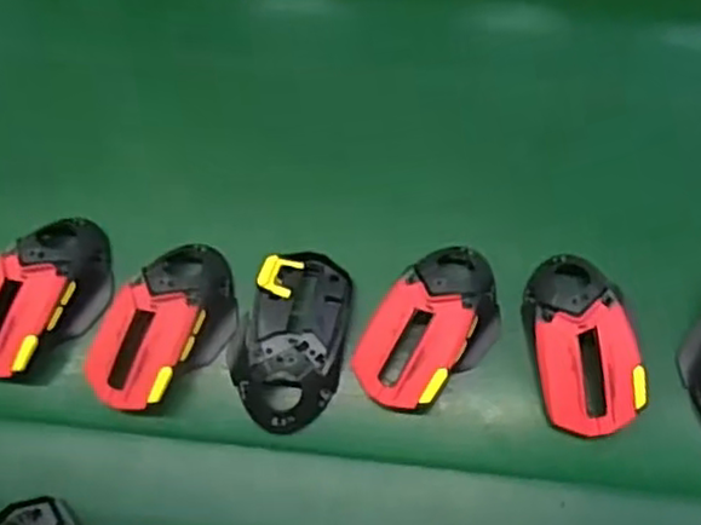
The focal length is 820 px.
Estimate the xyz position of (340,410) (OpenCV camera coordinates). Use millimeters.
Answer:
(-6, 98, 543)

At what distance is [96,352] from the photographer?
539 millimetres

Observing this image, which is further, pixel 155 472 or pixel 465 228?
pixel 465 228

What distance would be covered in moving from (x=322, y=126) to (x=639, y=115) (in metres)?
0.234

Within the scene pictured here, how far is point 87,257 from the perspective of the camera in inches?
22.28

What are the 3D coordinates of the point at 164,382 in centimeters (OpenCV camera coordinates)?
(-11.8, 7.6, 52.5)

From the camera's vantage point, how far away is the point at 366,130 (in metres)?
0.625

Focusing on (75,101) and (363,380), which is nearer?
(363,380)

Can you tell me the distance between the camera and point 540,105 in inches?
24.30

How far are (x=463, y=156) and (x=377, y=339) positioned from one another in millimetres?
172

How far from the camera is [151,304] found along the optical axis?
1.753 feet

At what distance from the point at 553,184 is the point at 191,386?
0.298m

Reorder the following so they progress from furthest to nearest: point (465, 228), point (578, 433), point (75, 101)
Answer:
1. point (75, 101)
2. point (465, 228)
3. point (578, 433)

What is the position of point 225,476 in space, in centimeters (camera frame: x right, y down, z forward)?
(-8.0, 13.7, 53.0)

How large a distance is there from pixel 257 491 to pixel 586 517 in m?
0.208

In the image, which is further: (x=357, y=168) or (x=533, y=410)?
(x=357, y=168)

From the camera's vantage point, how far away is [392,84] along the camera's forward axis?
25.05 inches

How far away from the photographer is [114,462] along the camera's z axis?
53.5cm

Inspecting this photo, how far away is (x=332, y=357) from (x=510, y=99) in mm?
247

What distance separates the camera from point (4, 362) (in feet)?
1.771

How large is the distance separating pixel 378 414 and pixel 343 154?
199mm

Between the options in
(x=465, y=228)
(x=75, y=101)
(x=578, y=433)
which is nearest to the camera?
(x=578, y=433)

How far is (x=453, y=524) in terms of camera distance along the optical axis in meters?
0.511
